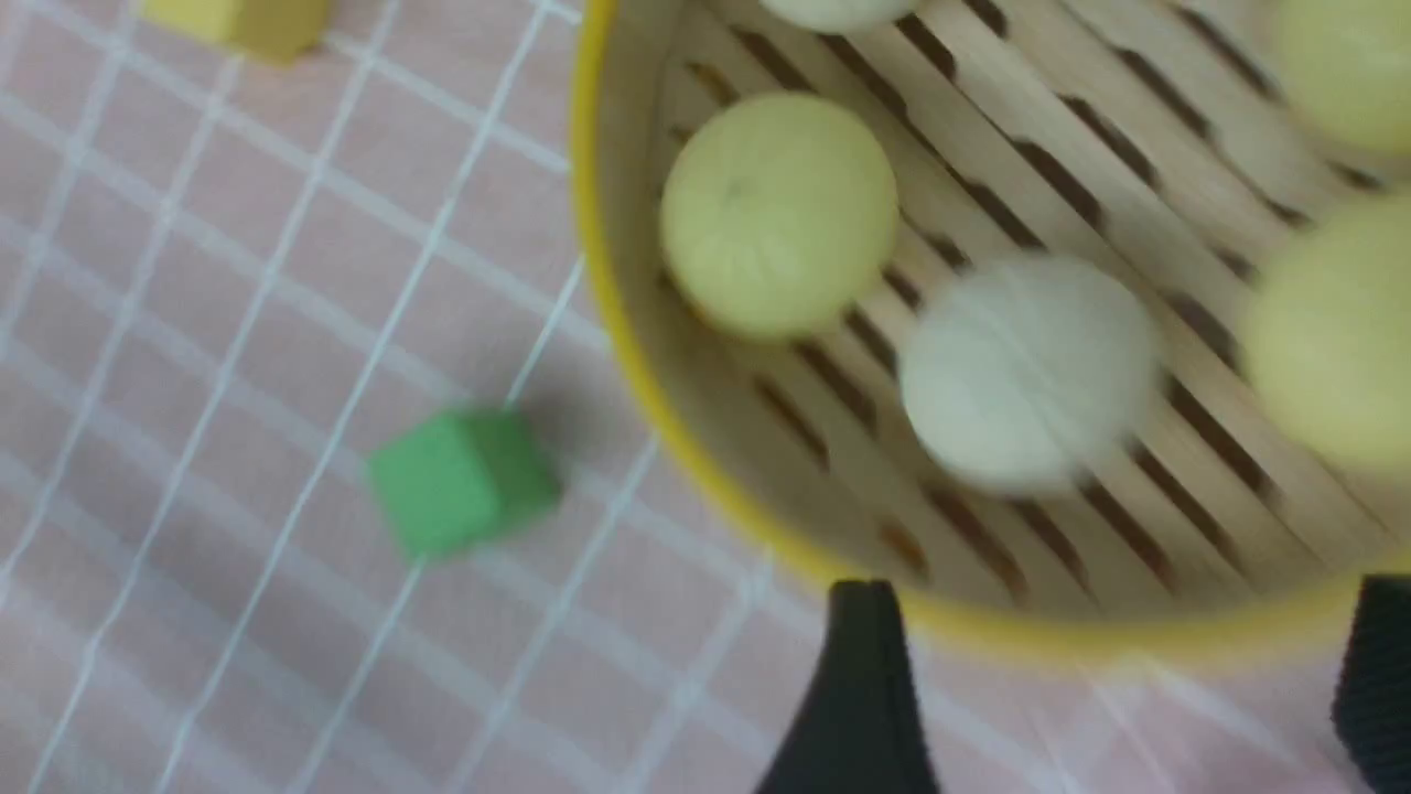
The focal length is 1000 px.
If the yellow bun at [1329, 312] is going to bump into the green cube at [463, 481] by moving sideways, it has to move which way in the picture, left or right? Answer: left
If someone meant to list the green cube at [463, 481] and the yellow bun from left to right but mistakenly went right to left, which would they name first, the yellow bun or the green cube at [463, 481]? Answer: the yellow bun
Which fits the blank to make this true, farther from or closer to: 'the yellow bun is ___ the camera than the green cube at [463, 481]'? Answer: closer to
